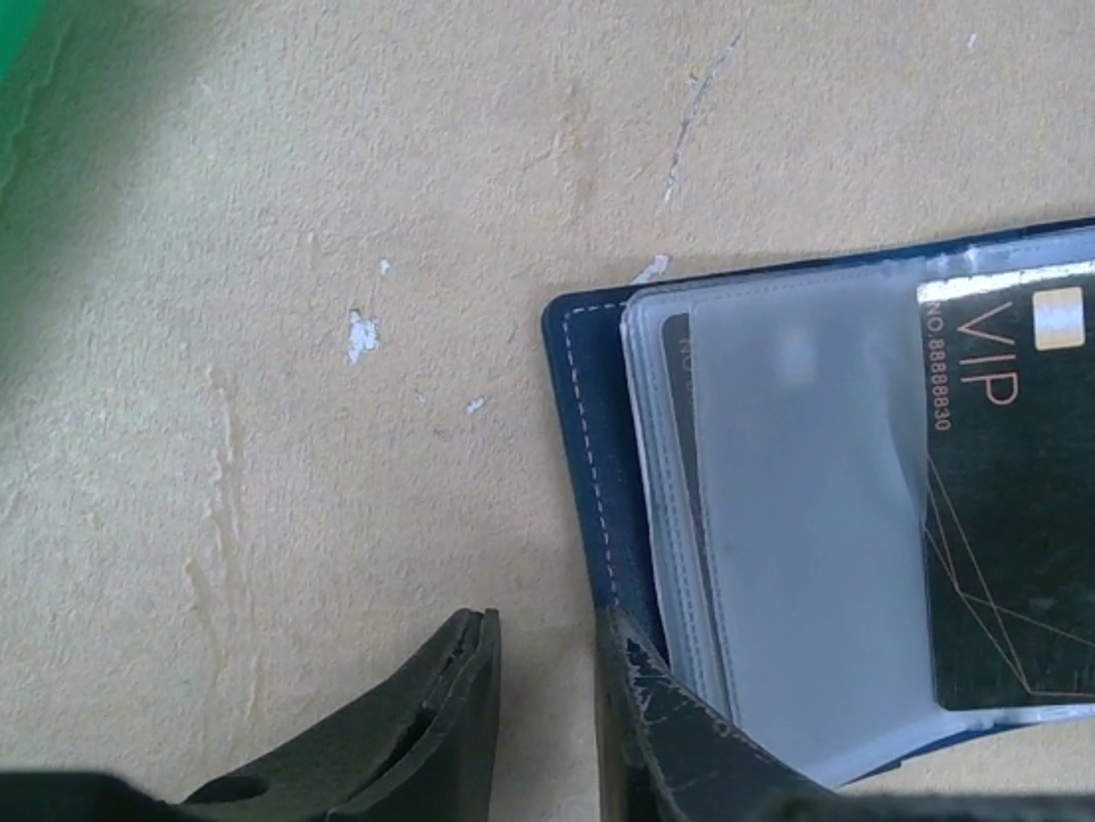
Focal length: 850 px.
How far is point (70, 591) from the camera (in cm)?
13.6
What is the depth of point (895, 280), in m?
0.16
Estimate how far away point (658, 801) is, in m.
0.07
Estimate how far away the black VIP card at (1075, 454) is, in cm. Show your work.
Actual size ≈ 8.4 cm
Opposite edges: (1071, 267), (1082, 700)
Size in the image = sqrt((1082 - 1071)^2 + (700 - 267)^2) = 433 px
Distance from the camera = focal length * actual size / size in the image = 850 * 8.4 / 433 = 16.5 cm
